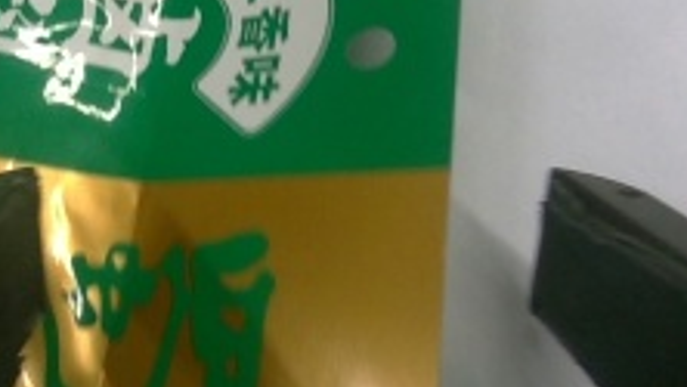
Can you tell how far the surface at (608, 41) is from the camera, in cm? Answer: 13.7 cm
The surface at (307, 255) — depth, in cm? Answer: 9.8 cm
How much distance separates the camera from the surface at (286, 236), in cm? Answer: 10.0 cm
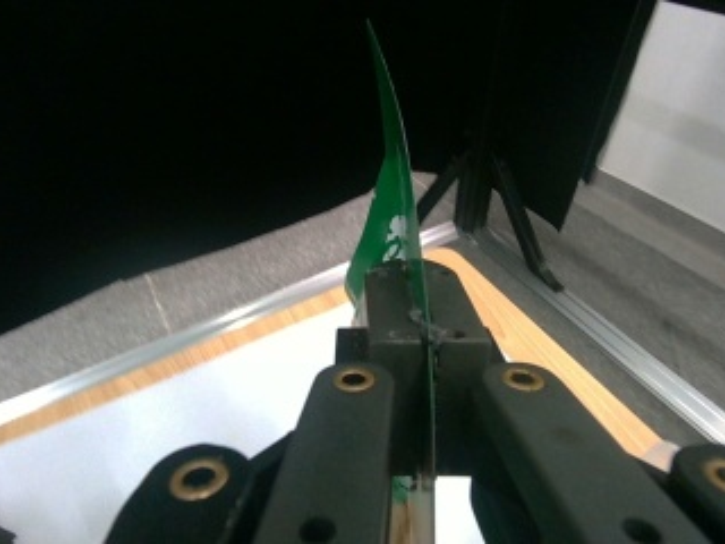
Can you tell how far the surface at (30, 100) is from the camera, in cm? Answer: 89.2 cm
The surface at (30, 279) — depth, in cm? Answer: 113.1 cm
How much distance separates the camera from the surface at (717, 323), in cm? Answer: 131.9 cm
